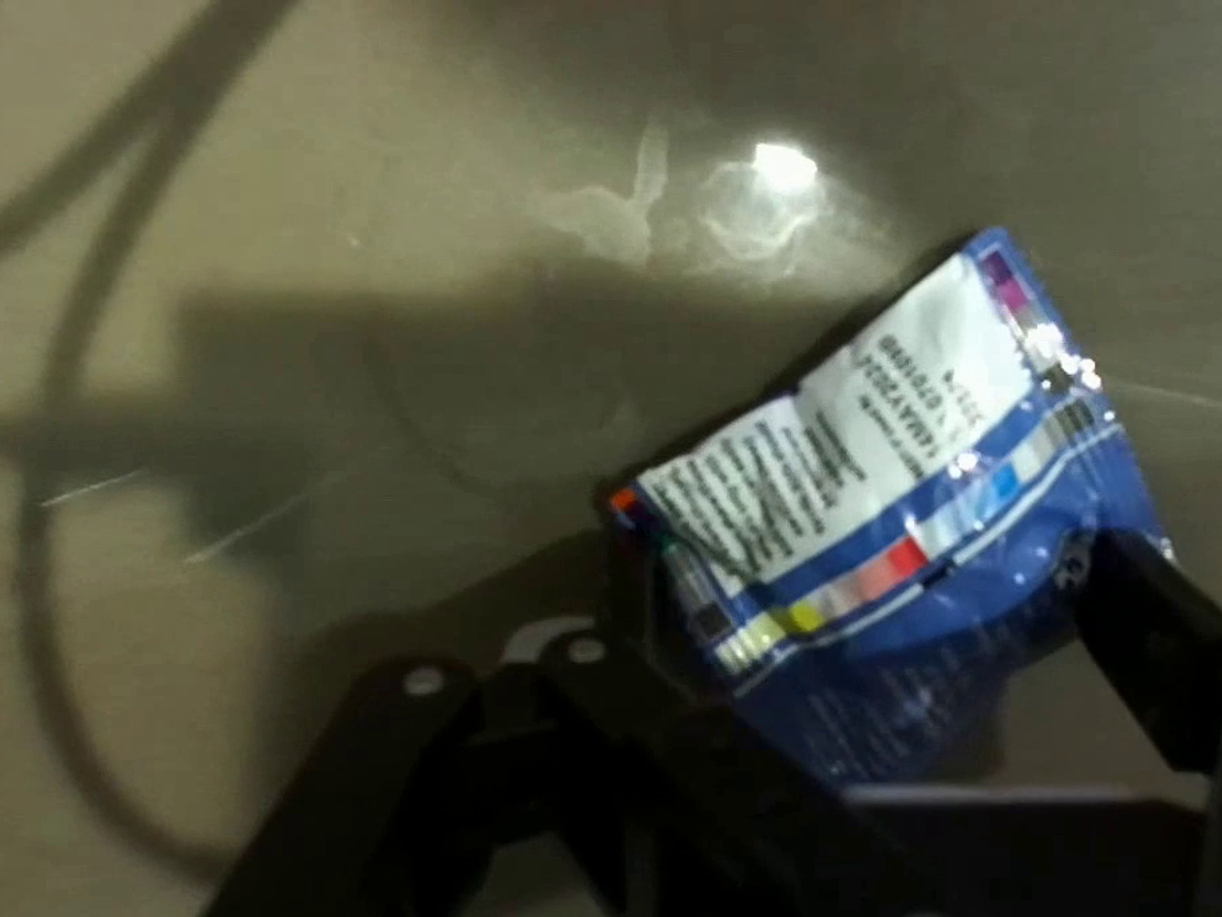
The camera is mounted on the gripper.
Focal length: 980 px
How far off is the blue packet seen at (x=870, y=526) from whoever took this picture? I'd estimate 15.6 cm.
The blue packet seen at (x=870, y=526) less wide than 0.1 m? yep
